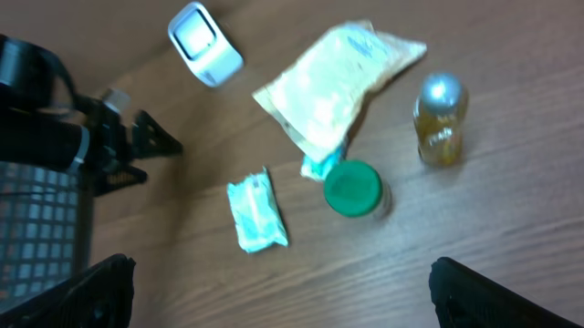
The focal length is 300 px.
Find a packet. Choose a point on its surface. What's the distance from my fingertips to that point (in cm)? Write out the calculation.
Where the fingertips would meet: at (288, 271), depth ≈ 9.5 cm
Packet: at (358, 56), depth ≈ 42.3 cm
Forward = object depth − fingertip depth = 42.3 − 9.5 = 32.8 cm
Right of the fingertips ≈ 9.9 cm
Down from the fingertips ≈ -18.8 cm
Total distance = √(forward² + right² + down²) = √(32.8² + 9.9² + (-18.8)²) = 39.1 cm
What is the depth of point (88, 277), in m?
0.073
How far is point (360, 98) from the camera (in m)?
0.410
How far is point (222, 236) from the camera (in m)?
0.499
